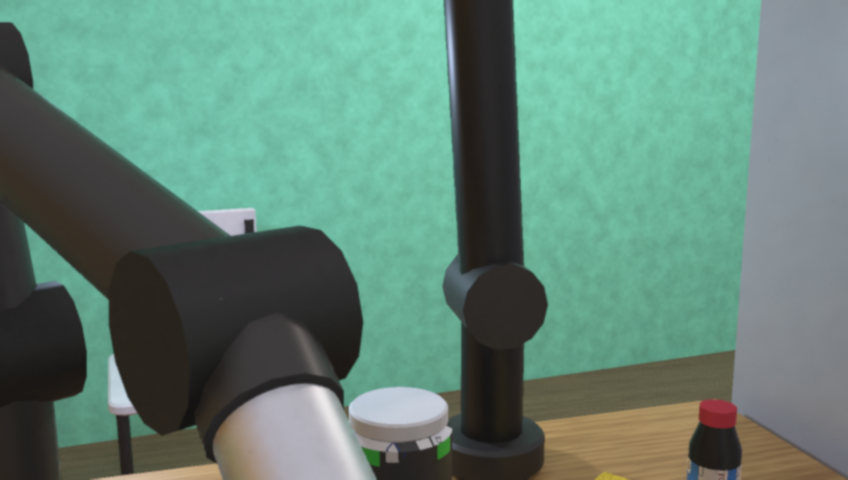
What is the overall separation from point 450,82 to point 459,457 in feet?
1.176

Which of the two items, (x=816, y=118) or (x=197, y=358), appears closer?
(x=197, y=358)

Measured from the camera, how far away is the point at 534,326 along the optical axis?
0.793 metres

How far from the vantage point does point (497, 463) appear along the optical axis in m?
0.804

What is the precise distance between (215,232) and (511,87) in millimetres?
379

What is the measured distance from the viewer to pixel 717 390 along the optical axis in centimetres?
330.2

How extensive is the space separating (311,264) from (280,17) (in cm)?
252.1

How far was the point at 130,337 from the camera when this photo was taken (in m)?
0.439

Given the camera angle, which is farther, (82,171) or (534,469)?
(534,469)

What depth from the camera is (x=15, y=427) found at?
0.630m

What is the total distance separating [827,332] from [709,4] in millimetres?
2812

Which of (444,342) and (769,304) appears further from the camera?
(444,342)

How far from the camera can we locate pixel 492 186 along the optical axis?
772 mm

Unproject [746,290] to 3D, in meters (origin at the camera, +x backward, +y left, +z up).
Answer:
(-1.003, -0.385, -0.060)

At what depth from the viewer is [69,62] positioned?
261.9 cm

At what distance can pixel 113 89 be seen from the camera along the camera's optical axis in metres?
2.678

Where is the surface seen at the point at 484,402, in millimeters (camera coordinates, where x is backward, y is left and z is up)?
(-817, -59, -158)

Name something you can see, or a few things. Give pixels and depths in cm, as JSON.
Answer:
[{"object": "jar", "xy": [404, 433], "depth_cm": 63.2}]
